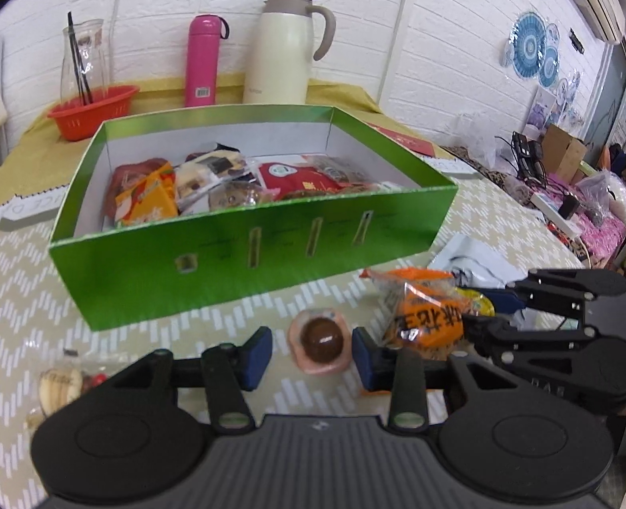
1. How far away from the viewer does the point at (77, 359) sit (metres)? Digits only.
0.125
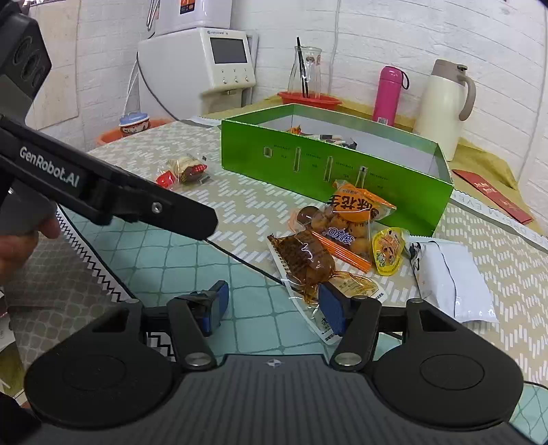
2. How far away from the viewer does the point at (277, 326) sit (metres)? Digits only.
0.154
